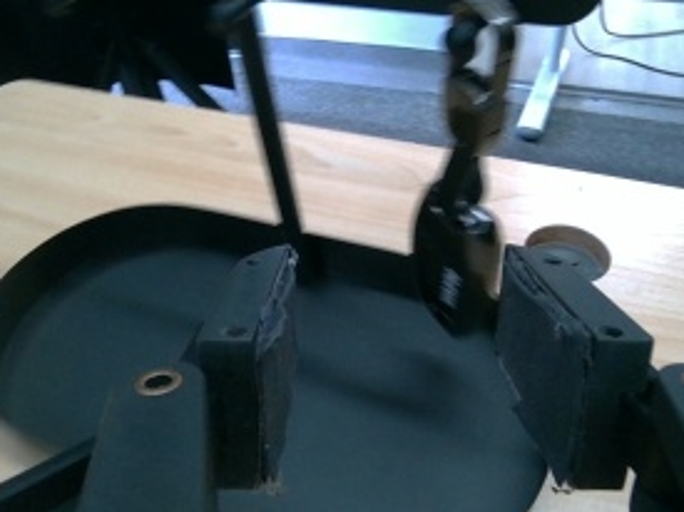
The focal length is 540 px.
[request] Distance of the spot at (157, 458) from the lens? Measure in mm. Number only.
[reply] 56
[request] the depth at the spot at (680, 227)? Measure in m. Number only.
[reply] 0.331
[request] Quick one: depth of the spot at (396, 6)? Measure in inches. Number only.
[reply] 6.4
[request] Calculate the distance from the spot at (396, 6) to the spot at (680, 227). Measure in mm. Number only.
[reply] 264
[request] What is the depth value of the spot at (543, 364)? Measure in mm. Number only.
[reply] 83
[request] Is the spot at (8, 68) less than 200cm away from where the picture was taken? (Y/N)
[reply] Y
